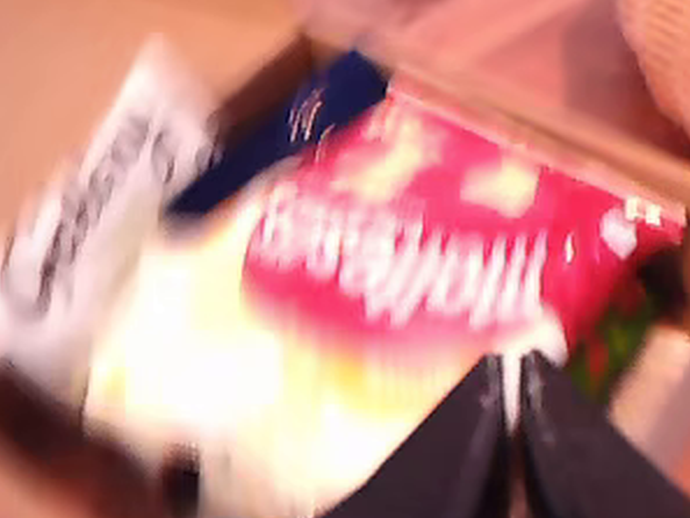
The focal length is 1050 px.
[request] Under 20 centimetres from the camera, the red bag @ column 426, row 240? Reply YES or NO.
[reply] NO
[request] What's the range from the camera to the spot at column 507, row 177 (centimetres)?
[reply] ~34.2 centimetres
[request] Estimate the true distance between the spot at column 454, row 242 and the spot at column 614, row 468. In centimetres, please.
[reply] ~22.9 centimetres
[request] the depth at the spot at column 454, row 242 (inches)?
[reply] ~12.8 inches
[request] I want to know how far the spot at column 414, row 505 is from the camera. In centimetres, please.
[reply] ~9.5 centimetres
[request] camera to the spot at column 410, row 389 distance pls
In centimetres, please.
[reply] ~29.7 centimetres
